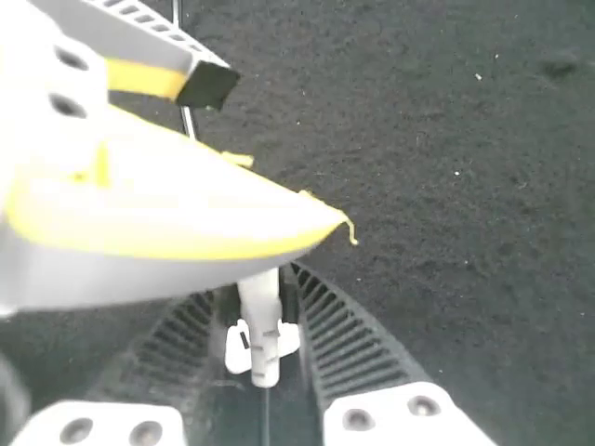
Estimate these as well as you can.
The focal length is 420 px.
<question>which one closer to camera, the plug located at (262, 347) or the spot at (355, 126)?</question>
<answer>The plug located at (262, 347) is nearer the lens.</answer>
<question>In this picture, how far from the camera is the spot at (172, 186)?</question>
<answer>The spot at (172, 186) sits about 7 centimeters away.</answer>
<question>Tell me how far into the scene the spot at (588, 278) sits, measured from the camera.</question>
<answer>20 centimeters, roughly.</answer>
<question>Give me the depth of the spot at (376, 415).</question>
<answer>Roughly 7 centimeters from the viewpoint.</answer>
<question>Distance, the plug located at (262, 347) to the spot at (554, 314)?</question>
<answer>Approximately 14 centimeters.</answer>
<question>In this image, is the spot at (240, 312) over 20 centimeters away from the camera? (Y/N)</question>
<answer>N</answer>
